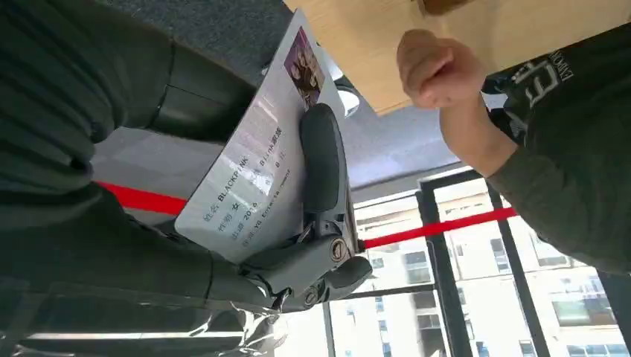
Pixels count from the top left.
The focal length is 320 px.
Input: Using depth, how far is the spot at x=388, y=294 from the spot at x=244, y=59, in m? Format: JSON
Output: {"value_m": 2.656}
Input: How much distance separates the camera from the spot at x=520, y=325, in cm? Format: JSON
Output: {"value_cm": 268.7}
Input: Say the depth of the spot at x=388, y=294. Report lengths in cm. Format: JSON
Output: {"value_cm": 321.9}
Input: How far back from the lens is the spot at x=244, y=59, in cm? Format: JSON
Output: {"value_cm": 148.0}
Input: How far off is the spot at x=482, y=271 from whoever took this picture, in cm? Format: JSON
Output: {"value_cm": 292.7}
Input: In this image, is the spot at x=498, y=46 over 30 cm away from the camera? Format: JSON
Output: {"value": true}
